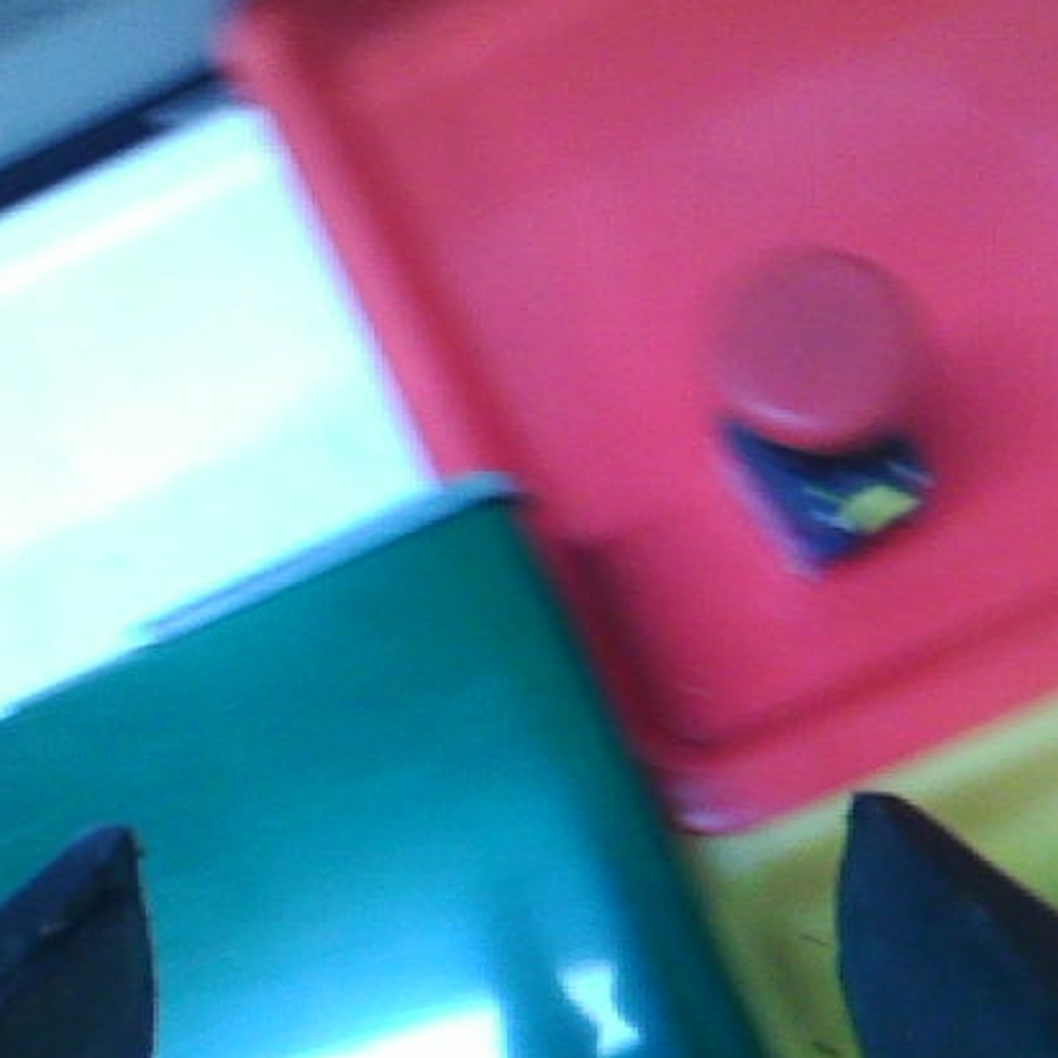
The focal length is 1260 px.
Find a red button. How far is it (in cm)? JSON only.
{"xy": [826, 352], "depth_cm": 22.5}
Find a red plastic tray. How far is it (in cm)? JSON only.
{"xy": [552, 165], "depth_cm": 33.9}
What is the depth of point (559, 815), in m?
0.22
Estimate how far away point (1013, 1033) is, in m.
0.09
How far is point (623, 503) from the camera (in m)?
0.31
